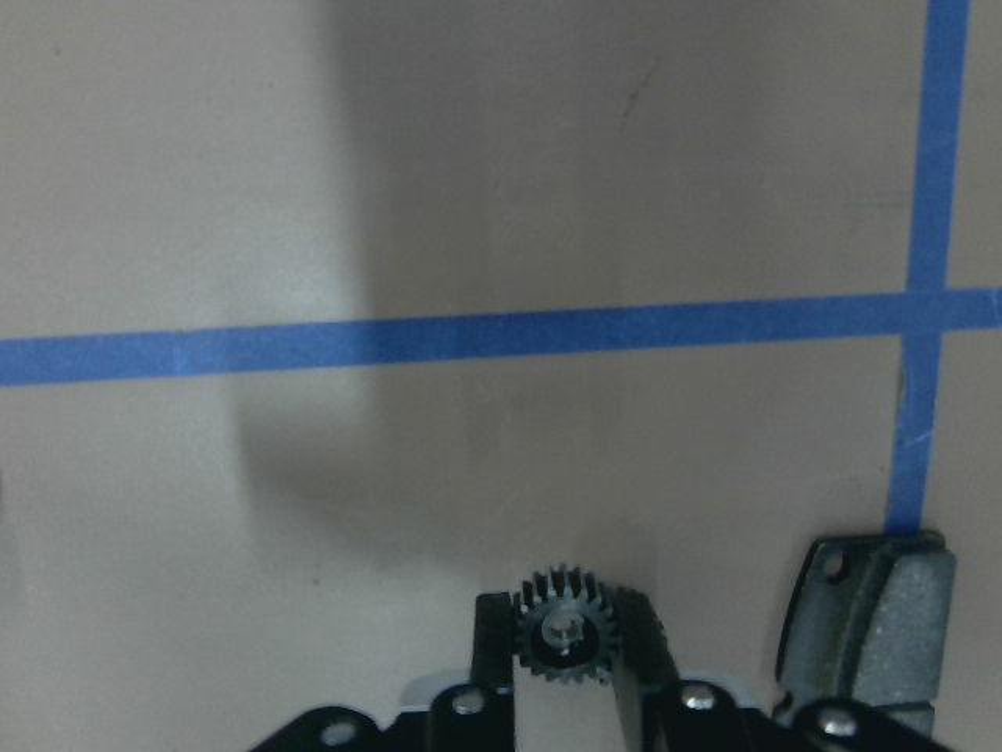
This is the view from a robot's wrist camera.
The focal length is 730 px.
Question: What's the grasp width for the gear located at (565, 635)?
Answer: Looks like 2.0 cm.

